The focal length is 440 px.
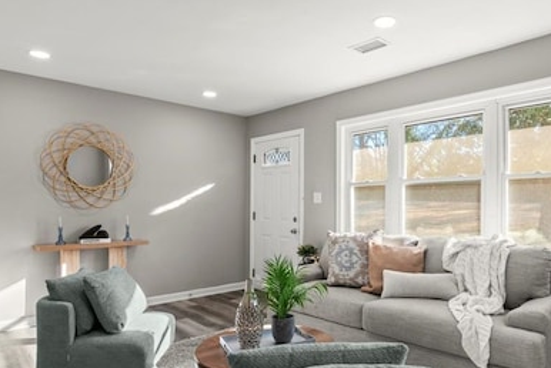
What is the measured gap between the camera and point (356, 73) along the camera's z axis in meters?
4.33

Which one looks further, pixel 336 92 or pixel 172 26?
pixel 336 92

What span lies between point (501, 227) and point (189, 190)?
379cm

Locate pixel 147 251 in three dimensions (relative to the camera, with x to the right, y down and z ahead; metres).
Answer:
(-1.51, 0.83, 5.39)

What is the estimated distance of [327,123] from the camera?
5.12 meters

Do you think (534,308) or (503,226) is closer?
(534,308)

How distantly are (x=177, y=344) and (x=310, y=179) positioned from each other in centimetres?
244

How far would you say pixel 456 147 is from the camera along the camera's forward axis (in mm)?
3916

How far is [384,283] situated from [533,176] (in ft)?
4.80

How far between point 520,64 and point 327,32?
1.57 m

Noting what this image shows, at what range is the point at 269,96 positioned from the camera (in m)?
5.28

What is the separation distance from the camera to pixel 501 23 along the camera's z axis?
3.08 m

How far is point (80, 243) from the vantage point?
4.70m

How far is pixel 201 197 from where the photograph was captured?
5931 millimetres

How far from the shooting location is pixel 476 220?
3.70 metres

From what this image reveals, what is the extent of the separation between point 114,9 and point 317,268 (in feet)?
8.84

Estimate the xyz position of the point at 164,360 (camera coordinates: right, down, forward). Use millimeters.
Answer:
(-852, 1384, 3452)

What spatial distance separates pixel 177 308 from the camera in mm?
5153

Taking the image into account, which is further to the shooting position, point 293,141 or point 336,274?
point 293,141

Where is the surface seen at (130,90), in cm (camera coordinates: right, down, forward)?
(-162, -105, 523)

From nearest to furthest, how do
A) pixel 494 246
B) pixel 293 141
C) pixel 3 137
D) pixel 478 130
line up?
pixel 494 246, pixel 478 130, pixel 3 137, pixel 293 141

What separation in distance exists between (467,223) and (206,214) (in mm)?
3419

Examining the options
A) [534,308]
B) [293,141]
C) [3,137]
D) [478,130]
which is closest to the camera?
[534,308]
